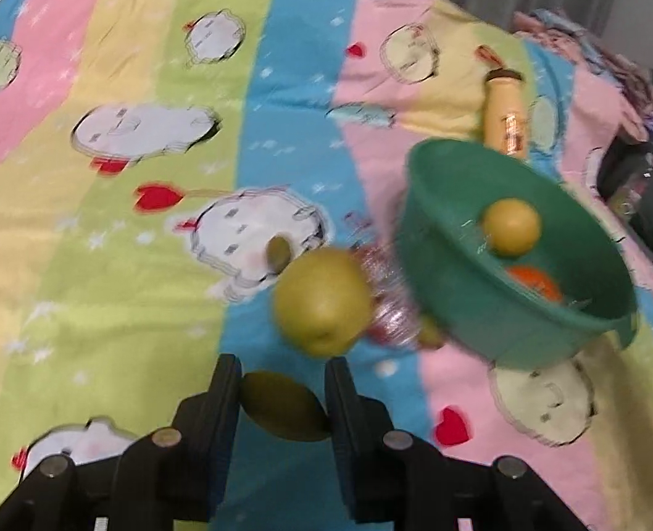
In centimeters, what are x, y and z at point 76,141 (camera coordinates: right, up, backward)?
(-25.3, 13.1, -31.3)

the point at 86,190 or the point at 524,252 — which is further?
the point at 524,252

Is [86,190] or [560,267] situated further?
[560,267]

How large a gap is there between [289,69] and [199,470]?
509 millimetres

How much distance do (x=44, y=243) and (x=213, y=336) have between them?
0.486ft

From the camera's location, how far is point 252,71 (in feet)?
1.508

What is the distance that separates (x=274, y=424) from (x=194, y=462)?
39 millimetres

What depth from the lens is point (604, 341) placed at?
27.6 cm

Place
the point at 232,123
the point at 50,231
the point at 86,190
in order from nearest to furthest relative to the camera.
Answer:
the point at 50,231
the point at 86,190
the point at 232,123

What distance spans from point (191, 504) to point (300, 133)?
412 mm

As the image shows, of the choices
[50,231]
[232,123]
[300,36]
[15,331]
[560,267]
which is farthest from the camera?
[300,36]

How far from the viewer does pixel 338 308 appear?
0.187m

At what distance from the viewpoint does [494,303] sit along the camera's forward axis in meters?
0.191

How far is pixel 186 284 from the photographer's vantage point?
22.4cm

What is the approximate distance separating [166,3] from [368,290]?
0.469m

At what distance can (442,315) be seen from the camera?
227 mm

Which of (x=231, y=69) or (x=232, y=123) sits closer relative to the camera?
(x=232, y=123)

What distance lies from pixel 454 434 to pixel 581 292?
193 millimetres

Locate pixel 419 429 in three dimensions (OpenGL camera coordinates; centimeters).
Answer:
(5.2, -8.8, -18.8)

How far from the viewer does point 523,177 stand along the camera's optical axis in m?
0.320

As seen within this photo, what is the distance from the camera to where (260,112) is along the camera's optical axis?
1.463 feet

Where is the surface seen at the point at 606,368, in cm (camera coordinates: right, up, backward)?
(24.5, -8.5, -25.2)

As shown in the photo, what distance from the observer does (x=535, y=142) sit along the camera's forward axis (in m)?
0.586
